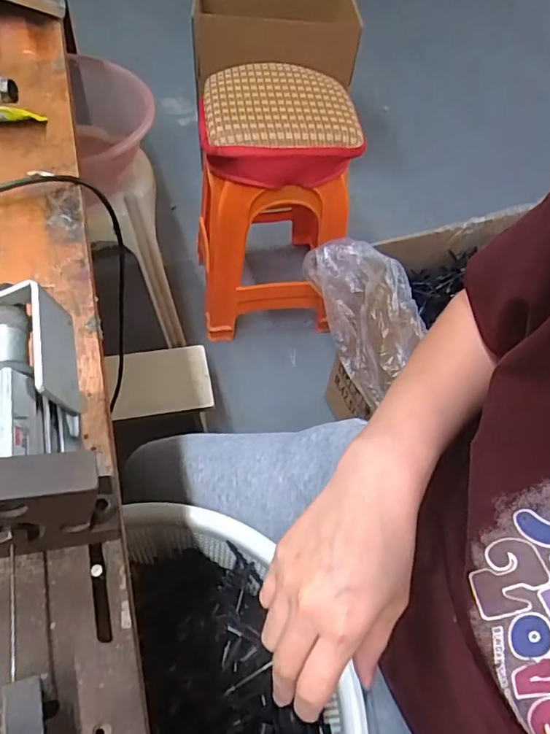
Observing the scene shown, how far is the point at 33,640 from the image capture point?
241 mm

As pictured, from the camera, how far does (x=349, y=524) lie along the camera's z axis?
28.5cm

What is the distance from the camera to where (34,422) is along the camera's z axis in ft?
0.816

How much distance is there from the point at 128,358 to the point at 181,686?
26.92 inches

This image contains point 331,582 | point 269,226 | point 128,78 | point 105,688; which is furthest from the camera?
point 269,226

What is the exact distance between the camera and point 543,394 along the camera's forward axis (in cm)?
26.1

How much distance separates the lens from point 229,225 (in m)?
1.071

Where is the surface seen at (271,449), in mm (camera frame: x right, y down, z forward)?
(-3, 82, 518)

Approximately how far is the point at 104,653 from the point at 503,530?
0.210 meters

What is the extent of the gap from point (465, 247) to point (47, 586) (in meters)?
0.891

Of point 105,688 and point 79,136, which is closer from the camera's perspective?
point 105,688

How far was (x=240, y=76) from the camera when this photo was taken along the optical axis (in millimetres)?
1025

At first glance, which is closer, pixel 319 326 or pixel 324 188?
pixel 324 188

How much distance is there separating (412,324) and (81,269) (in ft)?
1.611

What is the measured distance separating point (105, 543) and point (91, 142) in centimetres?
96.6

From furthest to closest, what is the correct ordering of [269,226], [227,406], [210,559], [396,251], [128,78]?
1. [269,226]
2. [227,406]
3. [128,78]
4. [396,251]
5. [210,559]

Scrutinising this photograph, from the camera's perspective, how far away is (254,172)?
0.954 metres

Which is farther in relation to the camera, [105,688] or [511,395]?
[511,395]

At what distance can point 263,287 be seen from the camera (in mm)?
1178

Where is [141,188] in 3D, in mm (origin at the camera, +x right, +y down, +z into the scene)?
(-250, -333, 969)

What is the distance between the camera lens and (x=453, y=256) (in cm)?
94.8

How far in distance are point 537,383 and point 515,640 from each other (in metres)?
0.130

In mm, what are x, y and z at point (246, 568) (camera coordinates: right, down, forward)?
(-27, 187, 480)
